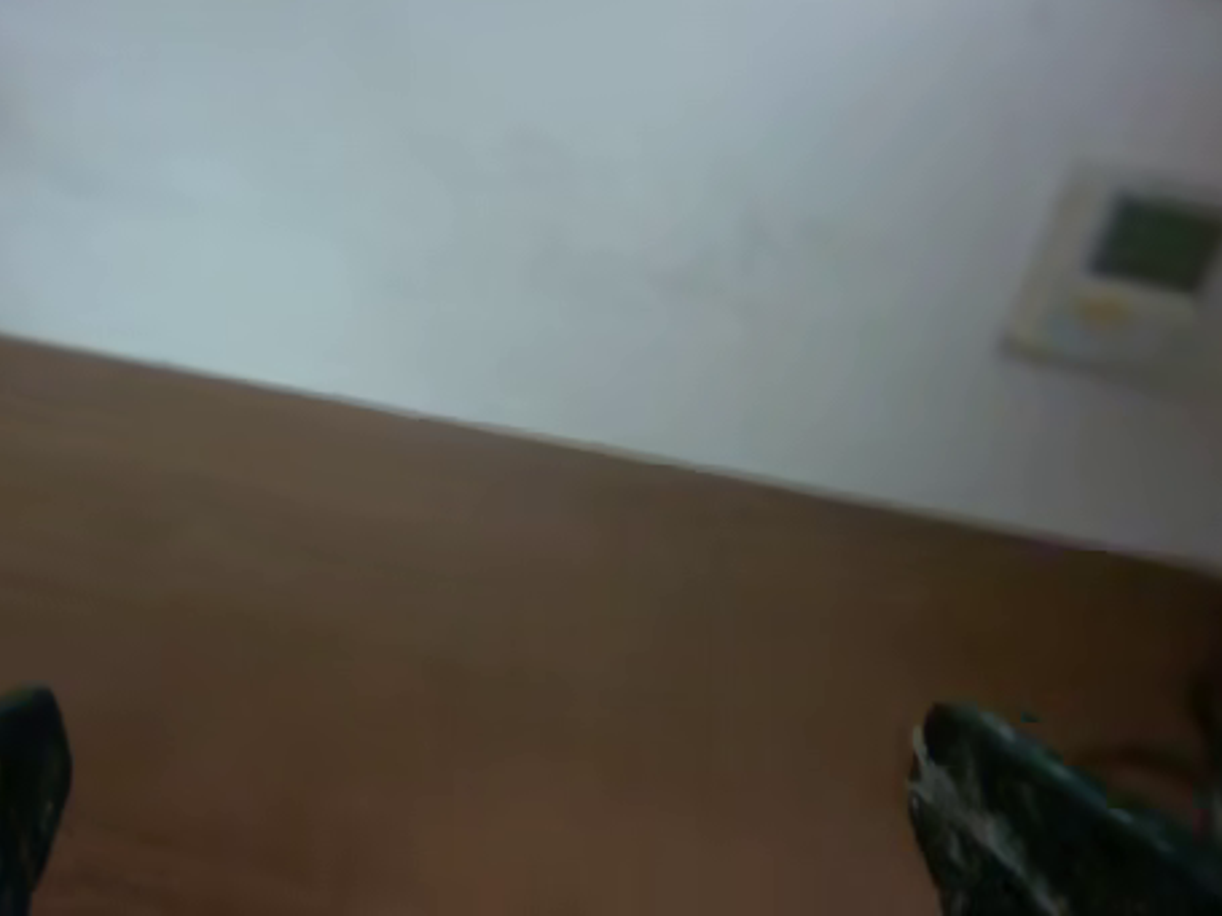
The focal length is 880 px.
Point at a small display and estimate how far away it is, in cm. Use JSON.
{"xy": [1164, 240], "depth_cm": 56.6}
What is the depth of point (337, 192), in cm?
58.6
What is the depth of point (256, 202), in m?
0.591
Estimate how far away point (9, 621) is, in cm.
37.3
